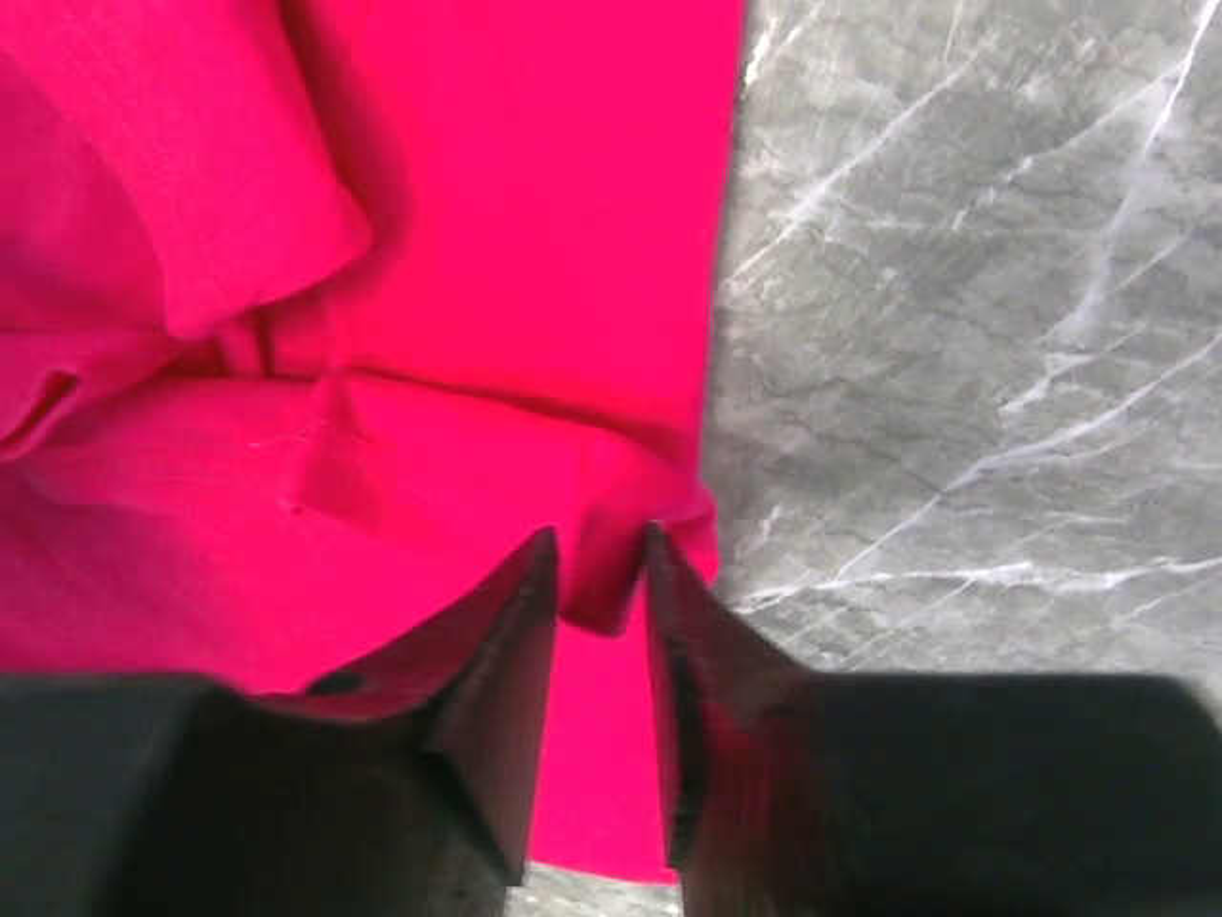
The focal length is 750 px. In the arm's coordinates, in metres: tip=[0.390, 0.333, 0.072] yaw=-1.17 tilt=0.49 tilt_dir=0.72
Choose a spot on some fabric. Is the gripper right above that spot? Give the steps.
Fabric: at (337, 392)
Spot straight below the gripper: (601, 542)
Offset right in the image: about -0.072 m
Offset up in the image: about 0.017 m
Image right, in the arm's axes = (cos(yaw), sin(yaw)) = (cos(-1.17), sin(-1.17)) = (0.390, -0.921)
Image up, in the arm's axes = (-sin(yaw), cos(yaw)) = (0.921, 0.390)
Move = offset right * image right + offset up * image up = -0.072 * (0.390, -0.921) + 0.017 * (0.921, 0.390) = (-0.012, 0.073) m
New position = tip + move = (0.390, 0.333) + (-0.012, 0.073) = (0.378, 0.406) m
Length of the move = sqrt((-0.012)^2 + 0.073^2) = 0.074 m
Lined up (within 0.02 m)? 0.074 >= 0.02, so no
